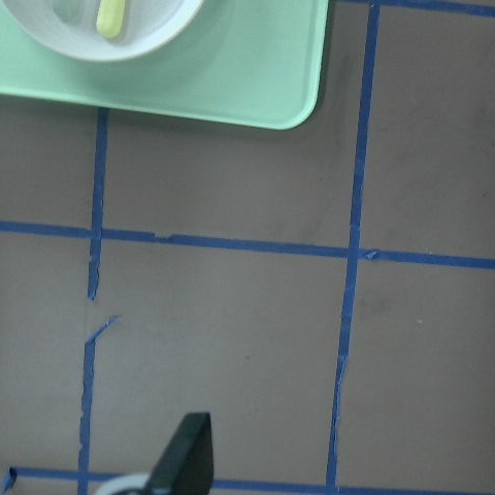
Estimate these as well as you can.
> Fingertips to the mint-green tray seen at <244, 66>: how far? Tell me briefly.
Looks like 14.5 inches.
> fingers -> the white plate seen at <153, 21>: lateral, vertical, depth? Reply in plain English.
6.5 inches to the left, 9.3 inches up and 11.7 inches forward to reach the white plate seen at <153, 21>.
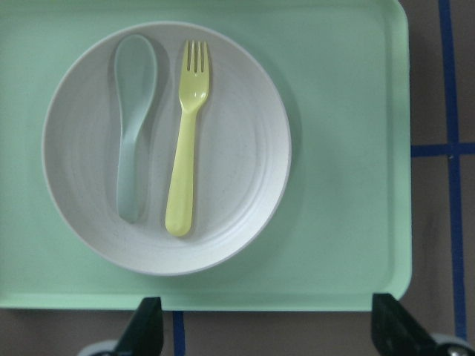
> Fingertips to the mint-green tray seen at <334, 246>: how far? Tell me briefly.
Looks like 5.9 inches.
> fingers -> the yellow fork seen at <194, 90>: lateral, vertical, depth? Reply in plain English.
2.0 inches to the left, 4.6 inches up and 5.5 inches forward to reach the yellow fork seen at <194, 90>.
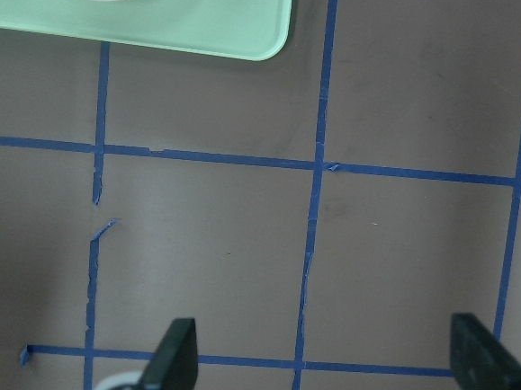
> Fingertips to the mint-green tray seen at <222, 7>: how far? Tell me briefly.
Looks like 15.1 inches.
